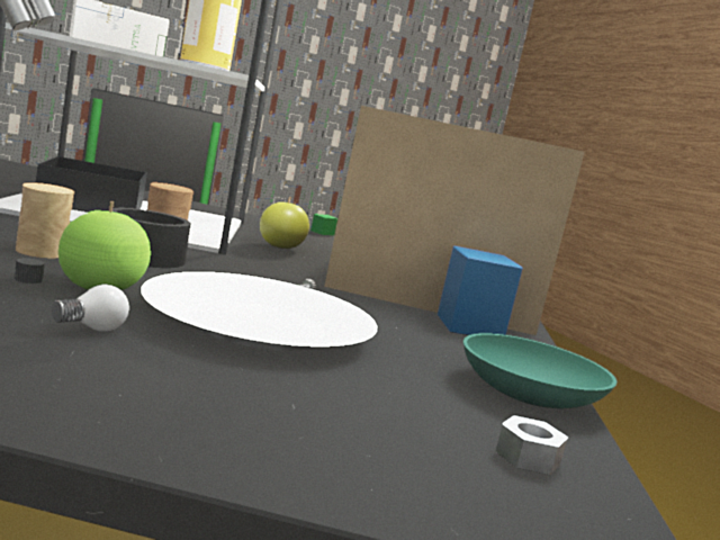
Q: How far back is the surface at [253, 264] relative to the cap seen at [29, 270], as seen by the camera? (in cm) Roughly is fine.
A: 27 centimeters.
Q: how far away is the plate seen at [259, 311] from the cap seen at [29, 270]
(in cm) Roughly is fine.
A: 21 centimeters.
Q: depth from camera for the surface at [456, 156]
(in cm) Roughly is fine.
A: 81 centimeters.
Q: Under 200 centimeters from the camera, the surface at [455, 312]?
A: Yes.
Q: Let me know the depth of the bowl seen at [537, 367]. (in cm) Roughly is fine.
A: 66 centimeters.
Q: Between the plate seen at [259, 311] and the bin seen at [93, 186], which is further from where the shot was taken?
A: The bin.
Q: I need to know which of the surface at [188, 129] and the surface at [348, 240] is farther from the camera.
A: The surface at [188, 129].
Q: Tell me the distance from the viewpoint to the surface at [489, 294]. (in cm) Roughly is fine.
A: 76 centimeters.
